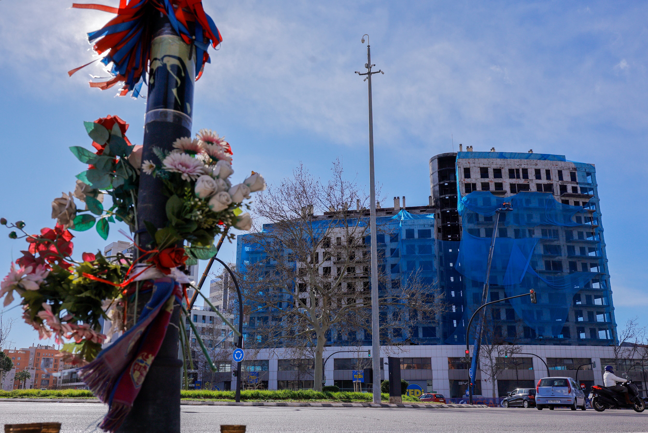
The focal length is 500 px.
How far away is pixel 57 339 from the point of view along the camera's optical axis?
246cm

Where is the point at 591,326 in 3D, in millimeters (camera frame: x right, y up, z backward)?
(30629, -12576, -56938)

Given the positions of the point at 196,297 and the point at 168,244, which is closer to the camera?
the point at 168,244

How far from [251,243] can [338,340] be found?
34.0 metres

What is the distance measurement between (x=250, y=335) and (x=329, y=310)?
1230cm

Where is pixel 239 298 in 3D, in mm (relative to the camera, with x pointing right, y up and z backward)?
(-3775, -3668, -22094)

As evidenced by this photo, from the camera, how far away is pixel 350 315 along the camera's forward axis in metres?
27.1

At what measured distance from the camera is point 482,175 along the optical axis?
2918 inches

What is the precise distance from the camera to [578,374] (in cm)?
5500

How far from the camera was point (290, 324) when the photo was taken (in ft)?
88.0

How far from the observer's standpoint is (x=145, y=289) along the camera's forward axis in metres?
2.52

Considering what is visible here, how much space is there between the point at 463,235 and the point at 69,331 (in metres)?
57.2

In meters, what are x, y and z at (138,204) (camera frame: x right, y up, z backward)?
(-1.01, 0.07, -2.70)

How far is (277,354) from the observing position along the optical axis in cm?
6203

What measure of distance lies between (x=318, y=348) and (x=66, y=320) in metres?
23.7

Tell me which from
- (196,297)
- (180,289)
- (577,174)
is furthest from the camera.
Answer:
(577,174)

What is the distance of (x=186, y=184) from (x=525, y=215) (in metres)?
61.3

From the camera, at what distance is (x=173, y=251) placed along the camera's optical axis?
8.30 feet

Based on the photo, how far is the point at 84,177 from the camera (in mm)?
2871

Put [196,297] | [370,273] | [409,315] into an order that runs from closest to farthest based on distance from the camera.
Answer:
[196,297]
[370,273]
[409,315]

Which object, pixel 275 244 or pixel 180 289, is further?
pixel 275 244

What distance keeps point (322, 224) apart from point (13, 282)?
2912cm
